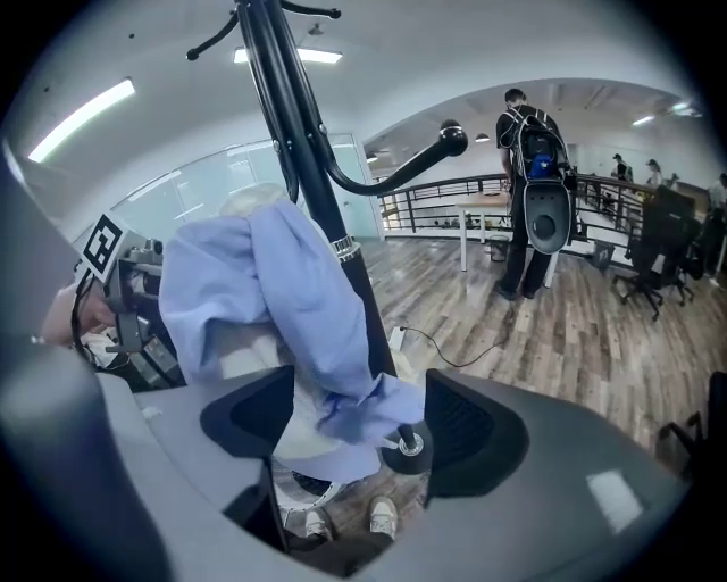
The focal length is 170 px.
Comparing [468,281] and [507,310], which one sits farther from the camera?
[468,281]

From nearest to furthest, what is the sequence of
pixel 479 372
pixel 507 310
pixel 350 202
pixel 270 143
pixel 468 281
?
pixel 479 372, pixel 507 310, pixel 468 281, pixel 270 143, pixel 350 202

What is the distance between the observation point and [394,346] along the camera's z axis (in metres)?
1.184

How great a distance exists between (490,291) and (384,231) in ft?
8.733

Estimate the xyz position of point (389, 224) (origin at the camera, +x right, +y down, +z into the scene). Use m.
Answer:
(0.608, -1.390, 3.772)

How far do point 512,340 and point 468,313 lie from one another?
1.321ft

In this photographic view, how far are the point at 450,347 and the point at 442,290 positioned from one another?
2.247 ft

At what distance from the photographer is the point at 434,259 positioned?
2174mm

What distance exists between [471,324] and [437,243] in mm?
1797

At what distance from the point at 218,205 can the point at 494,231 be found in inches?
149.30

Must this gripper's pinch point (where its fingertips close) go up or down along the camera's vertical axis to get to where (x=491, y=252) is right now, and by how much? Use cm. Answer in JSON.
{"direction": "up", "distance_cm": 44.1}

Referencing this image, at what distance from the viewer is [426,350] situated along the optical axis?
109.3 cm

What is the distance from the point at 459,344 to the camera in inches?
40.90

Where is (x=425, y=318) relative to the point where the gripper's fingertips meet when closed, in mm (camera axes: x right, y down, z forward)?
(525, 224, 1242)

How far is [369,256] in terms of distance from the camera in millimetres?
2992

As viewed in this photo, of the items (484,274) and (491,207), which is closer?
(491,207)

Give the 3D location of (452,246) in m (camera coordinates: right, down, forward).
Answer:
(1.360, -0.590, 2.379)

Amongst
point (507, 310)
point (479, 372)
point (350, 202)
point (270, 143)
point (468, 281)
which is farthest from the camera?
point (350, 202)

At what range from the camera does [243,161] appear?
176.7cm

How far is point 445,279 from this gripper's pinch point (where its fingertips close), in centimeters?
185.6

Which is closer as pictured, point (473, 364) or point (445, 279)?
point (473, 364)

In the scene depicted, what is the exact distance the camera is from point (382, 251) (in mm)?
2996

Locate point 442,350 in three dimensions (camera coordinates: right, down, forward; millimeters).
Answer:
(537, 440, 1049)

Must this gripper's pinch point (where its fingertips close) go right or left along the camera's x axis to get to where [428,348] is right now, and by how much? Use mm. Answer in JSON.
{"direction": "right", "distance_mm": 465}

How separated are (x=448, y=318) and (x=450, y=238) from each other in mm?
1865

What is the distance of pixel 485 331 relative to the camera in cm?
104.4

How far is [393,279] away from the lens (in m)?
2.061
